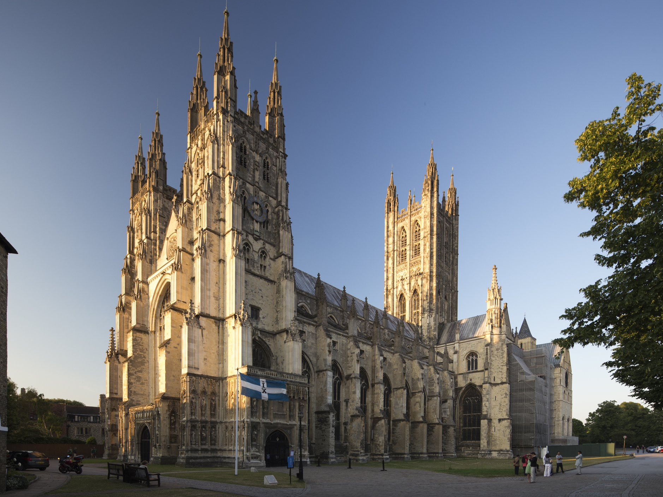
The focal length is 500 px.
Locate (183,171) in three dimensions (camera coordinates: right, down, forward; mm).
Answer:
(-13179, -6835, 44348)

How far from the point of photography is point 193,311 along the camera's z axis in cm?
3541

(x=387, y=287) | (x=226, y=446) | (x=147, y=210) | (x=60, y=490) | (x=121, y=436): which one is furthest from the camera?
(x=387, y=287)

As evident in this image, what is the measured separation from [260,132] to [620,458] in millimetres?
50365

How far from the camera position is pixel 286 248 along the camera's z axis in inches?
1648

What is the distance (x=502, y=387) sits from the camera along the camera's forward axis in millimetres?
56573

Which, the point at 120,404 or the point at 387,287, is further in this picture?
the point at 387,287

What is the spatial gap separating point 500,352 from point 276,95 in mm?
37995

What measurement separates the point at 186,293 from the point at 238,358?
7317mm

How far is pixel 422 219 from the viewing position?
73.8 m

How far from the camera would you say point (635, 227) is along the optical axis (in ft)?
46.9

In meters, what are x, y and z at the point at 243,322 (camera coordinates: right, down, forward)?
(-6.27, 5.25, 35.45)

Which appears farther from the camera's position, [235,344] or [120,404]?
[120,404]

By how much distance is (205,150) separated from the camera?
41.3 meters

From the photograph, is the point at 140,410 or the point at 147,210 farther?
the point at 147,210

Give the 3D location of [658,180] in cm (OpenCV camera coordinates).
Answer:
(987, -206, 1493)

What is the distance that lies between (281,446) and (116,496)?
20.5m

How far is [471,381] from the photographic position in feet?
198

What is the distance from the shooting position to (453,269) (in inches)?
2987

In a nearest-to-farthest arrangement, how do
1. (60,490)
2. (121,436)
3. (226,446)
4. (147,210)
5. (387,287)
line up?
(60,490) → (226,446) → (121,436) → (147,210) → (387,287)

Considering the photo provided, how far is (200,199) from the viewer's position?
3945 cm

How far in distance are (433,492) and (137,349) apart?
3171 centimetres

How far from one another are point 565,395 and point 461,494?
2432 inches
